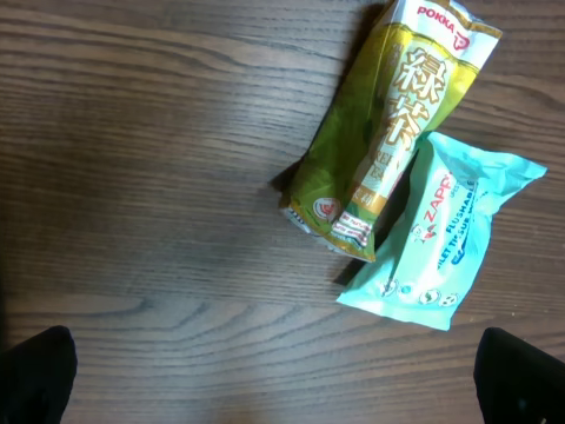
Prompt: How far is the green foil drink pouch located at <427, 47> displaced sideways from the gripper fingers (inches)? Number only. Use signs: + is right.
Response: 2.9

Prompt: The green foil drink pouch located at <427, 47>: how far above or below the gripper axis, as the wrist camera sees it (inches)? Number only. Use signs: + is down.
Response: -2.5

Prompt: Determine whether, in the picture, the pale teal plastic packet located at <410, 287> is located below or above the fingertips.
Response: Above.

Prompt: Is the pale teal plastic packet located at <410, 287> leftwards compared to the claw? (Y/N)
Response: N.

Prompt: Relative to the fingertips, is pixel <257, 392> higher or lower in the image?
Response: Lower.

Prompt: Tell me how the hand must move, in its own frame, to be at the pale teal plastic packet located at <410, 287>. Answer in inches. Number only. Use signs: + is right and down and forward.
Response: [3.4, 2.8, 4.7]

